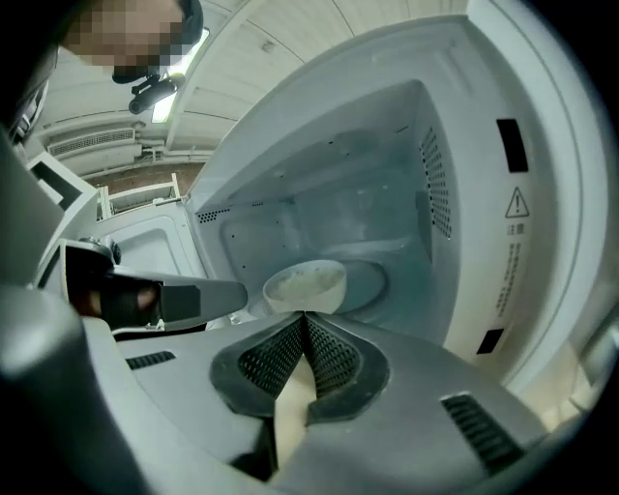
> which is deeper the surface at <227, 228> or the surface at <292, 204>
the surface at <292, 204>
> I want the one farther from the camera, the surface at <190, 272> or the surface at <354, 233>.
the surface at <354, 233>
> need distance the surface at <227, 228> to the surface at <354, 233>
roughly 0.277 metres
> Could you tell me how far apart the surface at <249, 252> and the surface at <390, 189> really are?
roughly 0.315 metres
